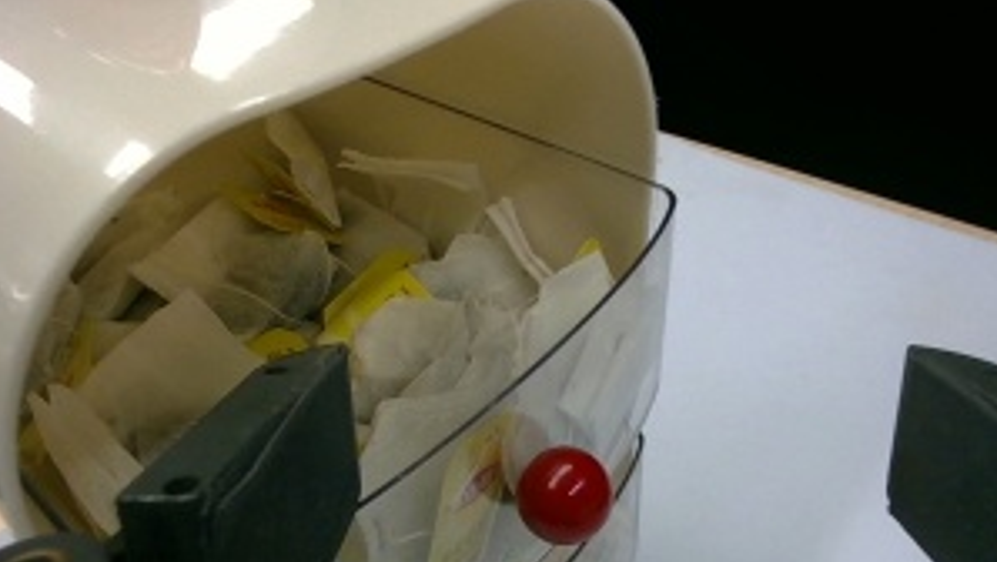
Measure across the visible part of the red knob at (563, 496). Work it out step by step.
True size: about 1.9 cm
Edge pixels: (531, 528), (598, 462)
Apparent size = sqrt((598 - 531)^2 + (528 - 462)^2) = 94 px
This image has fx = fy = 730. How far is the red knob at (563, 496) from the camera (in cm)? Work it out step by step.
Distance from the camera = focal length * true size / apparent size = 730 * 1.9 / 94 = 14.8 cm
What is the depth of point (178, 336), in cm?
16.6
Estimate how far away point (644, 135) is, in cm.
15.1
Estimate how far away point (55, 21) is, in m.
0.11
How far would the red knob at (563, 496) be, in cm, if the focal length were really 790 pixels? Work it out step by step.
Distance from the camera = focal length * true size / apparent size = 790 * 1.9 / 94 = 16.0 cm
